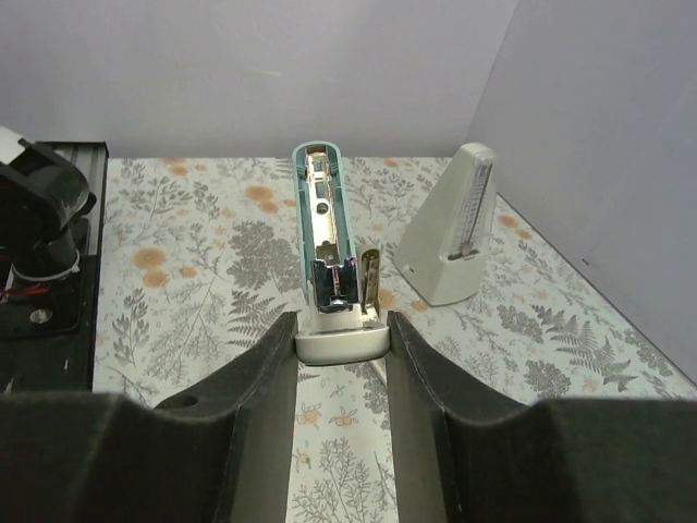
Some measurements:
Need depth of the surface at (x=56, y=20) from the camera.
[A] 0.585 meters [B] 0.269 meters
A
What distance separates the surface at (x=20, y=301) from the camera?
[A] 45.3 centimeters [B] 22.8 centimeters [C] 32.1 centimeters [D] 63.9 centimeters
A
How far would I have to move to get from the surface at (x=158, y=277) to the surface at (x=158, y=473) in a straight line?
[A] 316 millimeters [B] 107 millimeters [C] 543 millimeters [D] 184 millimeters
C
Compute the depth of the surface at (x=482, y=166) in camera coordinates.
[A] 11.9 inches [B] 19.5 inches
B
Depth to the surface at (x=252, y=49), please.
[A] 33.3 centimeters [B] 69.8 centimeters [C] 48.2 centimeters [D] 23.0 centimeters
B
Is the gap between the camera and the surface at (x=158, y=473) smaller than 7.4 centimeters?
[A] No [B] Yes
B
